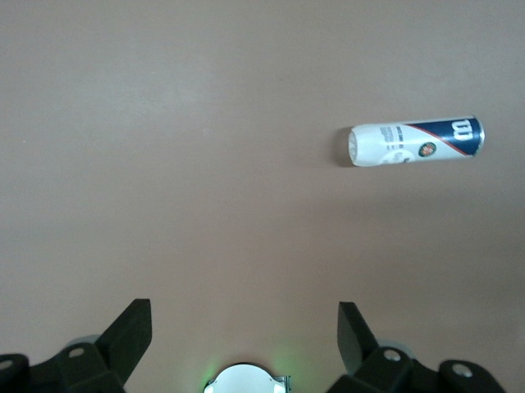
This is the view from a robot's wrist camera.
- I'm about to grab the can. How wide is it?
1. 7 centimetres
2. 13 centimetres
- 1. 7 centimetres
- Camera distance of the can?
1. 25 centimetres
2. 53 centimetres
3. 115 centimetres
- 2. 53 centimetres
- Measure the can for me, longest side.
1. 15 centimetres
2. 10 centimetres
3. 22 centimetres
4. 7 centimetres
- 3. 22 centimetres
